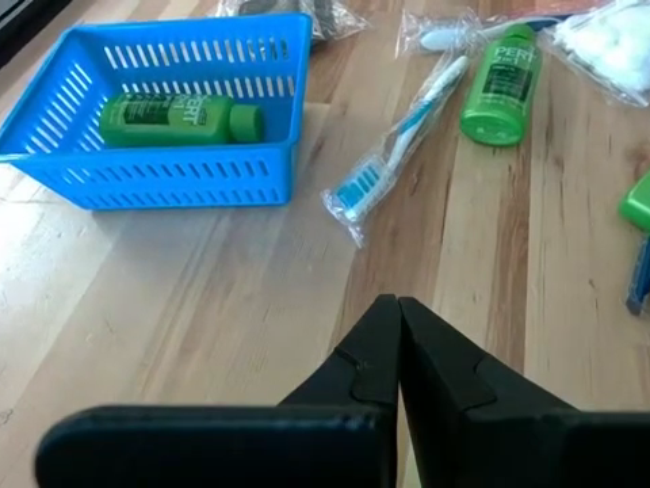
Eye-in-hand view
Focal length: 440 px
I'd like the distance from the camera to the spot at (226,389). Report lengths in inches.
Estimated at 8 in.
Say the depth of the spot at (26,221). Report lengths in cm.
I'd say 28 cm.
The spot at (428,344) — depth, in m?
I'd estimate 0.08 m.
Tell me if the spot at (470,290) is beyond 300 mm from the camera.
no
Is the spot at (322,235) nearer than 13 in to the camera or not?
yes
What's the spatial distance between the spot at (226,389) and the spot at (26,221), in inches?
They're about 7 in apart.
